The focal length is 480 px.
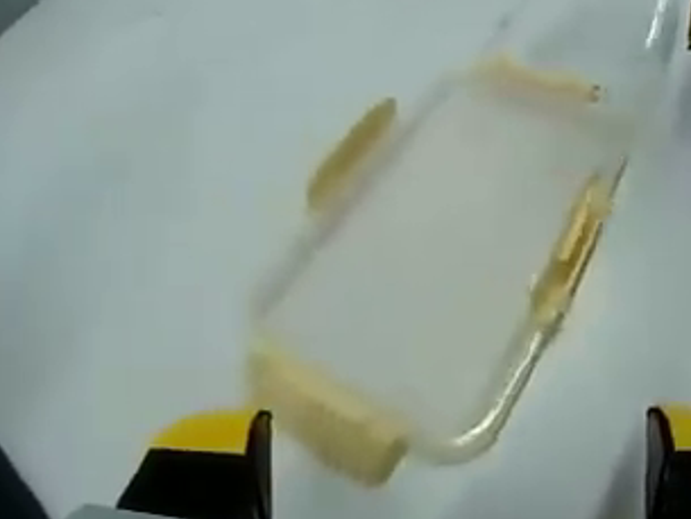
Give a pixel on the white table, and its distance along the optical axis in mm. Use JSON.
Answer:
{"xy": [109, 162], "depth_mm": 293}

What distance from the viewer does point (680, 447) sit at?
0.258 feet

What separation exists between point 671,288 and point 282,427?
0.15m

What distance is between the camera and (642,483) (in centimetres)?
11.8

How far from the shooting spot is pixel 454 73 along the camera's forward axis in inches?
9.51

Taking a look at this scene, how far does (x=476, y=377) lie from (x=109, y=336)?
17.0 cm

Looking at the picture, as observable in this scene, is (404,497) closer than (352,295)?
Yes

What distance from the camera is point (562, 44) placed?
0.23 metres

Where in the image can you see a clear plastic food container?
(442, 252)

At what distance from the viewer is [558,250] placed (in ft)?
0.56

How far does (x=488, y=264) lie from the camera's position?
0.18 metres

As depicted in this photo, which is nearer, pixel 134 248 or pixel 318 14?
pixel 134 248

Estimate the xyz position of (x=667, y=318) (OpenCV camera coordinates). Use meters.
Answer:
(0.111, 0.025, 0.142)

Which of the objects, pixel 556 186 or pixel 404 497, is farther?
pixel 556 186

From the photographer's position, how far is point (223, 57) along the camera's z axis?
322 mm

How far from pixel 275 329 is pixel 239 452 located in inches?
3.73

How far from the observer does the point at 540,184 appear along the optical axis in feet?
0.62

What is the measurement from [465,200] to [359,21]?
17.6cm

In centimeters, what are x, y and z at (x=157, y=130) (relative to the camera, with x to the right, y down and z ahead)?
(-12.9, -7.8, 29.4)
